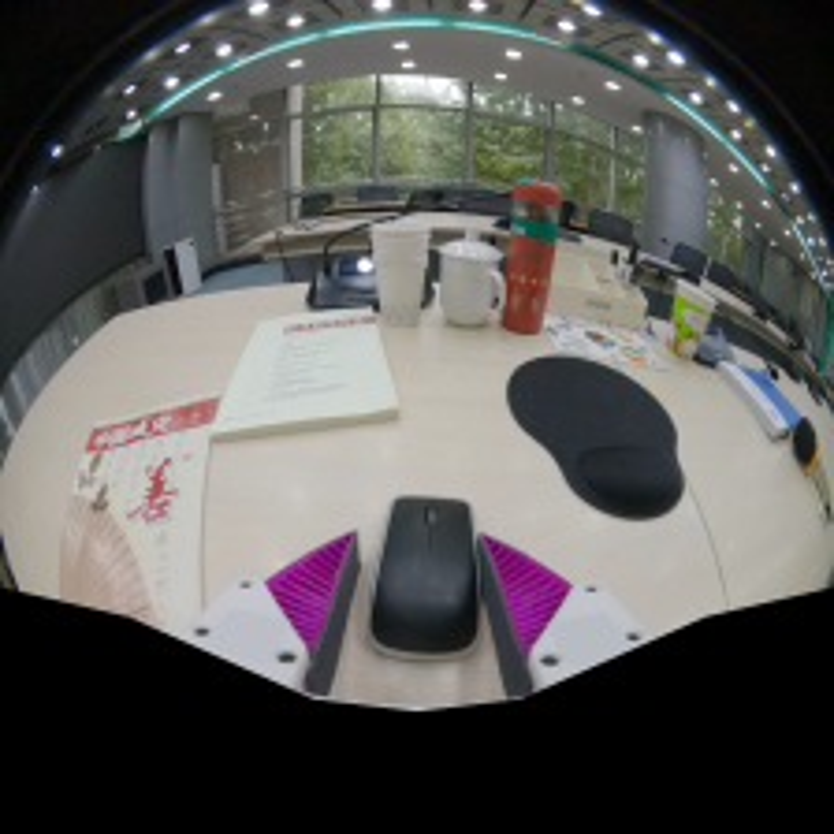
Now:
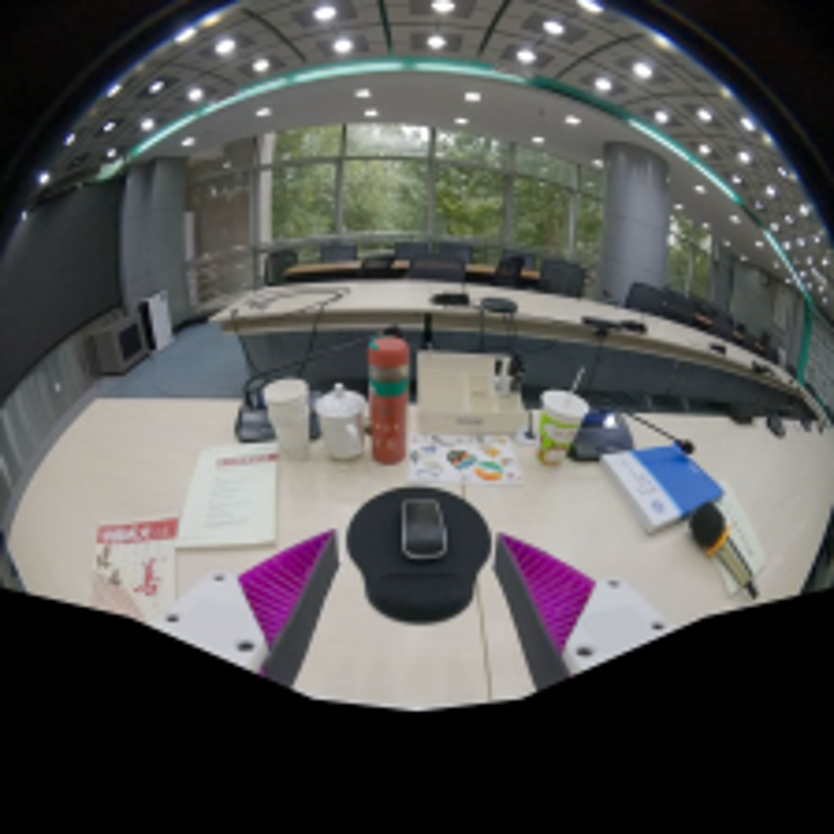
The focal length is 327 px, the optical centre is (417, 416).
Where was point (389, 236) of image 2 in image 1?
[428, 182]
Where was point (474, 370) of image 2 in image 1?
[592, 256]
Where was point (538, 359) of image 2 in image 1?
hidden
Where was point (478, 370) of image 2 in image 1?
[595, 257]
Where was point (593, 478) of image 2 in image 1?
[717, 381]
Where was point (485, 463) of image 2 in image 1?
[626, 347]
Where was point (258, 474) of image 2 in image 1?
[353, 336]
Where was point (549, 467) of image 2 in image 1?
[683, 360]
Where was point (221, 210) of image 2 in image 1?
[247, 163]
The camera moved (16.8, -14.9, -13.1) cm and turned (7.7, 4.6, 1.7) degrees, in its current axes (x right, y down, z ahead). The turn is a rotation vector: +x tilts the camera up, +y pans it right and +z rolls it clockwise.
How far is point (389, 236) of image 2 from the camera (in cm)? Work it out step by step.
Same point in image 1: (428, 182)
Lens distortion: too large to triangulate
Depth by eye ≈ 459.3 cm
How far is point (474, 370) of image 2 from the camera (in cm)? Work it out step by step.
Same point in image 1: (592, 256)
Lens distortion: too large to triangulate
Depth by eye ≈ 72.8 cm
